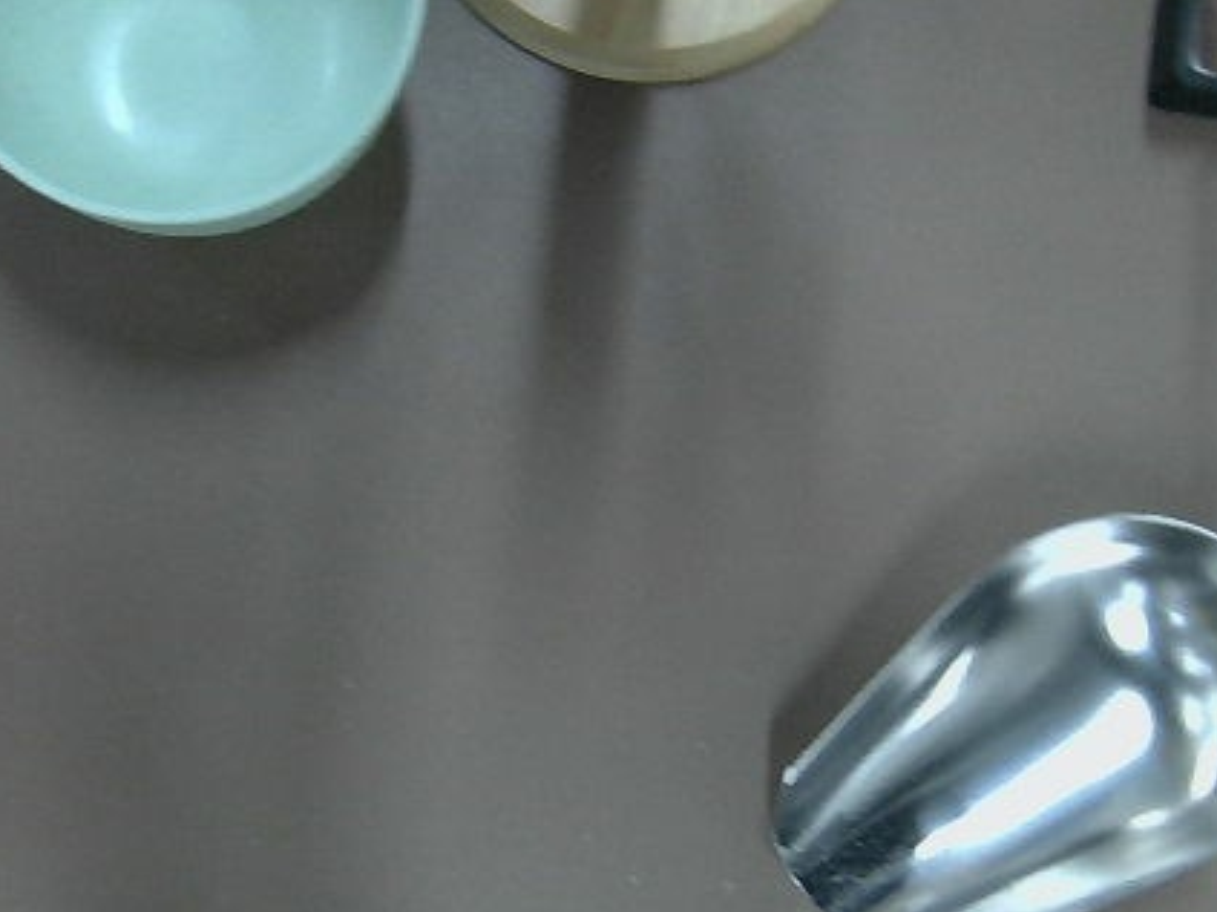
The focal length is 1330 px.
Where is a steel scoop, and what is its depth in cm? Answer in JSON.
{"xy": [1054, 740], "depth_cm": 36.5}
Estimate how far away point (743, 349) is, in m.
0.397
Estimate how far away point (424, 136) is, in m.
0.399
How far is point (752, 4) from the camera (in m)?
0.395
